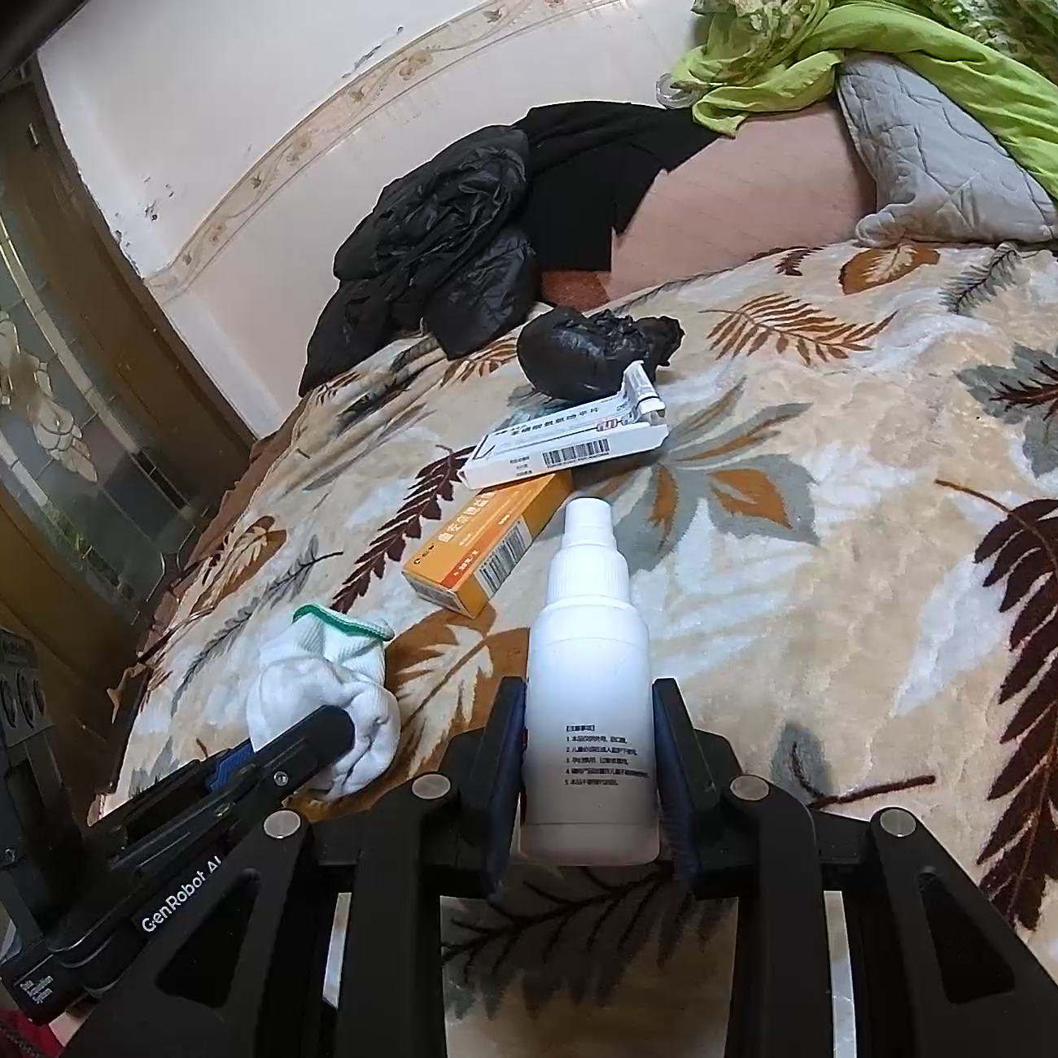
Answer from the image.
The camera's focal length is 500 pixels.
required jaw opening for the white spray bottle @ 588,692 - 3 cm.
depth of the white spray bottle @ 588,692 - 10 cm.
